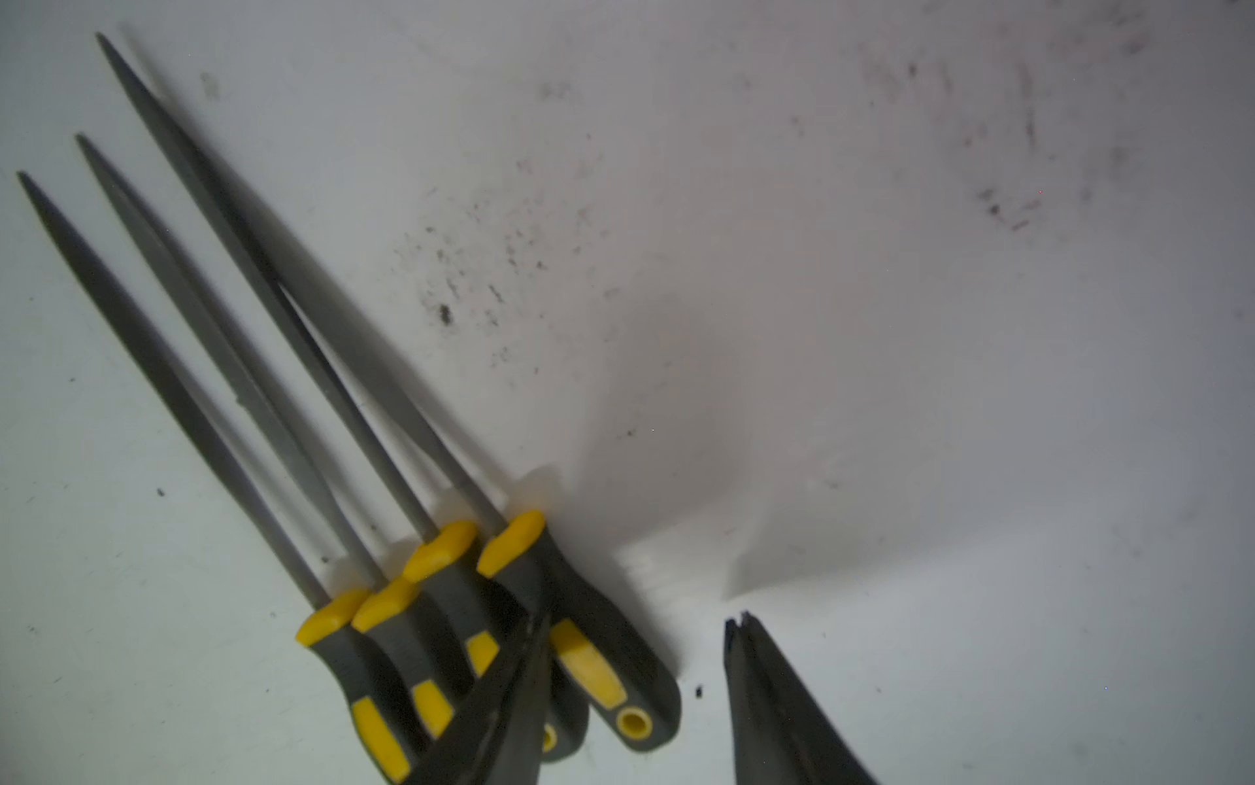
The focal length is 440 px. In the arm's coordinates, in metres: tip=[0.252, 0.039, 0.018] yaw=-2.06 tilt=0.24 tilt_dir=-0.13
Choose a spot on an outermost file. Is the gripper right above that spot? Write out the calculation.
Outermost file: pixel (591, 659)
Going straight down, the gripper lands at: (631, 634)
Offset right in the image ≈ -0.008 m
Offset up in the image ≈ -0.003 m
Image right, in the arm's axes = (cos(yaw), sin(yaw)) = (cos(-2.06), sin(-2.06)) = (-0.470, -0.883)
Image up, in the arm's axes = (-sin(yaw), cos(yaw)) = (0.883, -0.470)
Move = offset right × image right + offset up × image up = -0.008 × (-0.470, -0.883) + (-0.003) × (0.883, -0.470) = (0.001, 0.008) m
Target = tip + move = (0.252, 0.039) + (0.001, 0.008) = (0.253, 0.047) m
Length of the move = √(0.001² + 0.008²) = 0.008 m
Lined up (within 0.02 m)? 0.008 < 0.02, so yes
